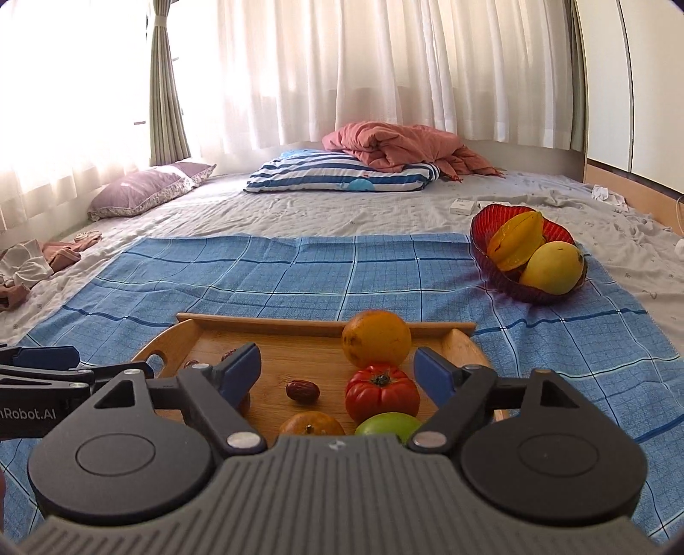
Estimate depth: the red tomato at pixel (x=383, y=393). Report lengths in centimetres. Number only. 23.9
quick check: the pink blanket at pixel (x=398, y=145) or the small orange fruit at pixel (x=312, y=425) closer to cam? small orange fruit
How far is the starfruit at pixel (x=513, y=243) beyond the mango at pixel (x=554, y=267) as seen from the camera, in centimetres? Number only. 7.5
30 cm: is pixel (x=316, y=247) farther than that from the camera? Yep
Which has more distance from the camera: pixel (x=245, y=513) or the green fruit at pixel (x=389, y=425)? green fruit at pixel (x=389, y=425)
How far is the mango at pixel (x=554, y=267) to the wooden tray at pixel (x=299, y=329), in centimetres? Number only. 35.5
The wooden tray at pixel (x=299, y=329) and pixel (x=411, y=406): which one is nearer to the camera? pixel (x=411, y=406)
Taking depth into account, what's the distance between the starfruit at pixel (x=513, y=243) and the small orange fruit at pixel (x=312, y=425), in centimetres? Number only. 41.0
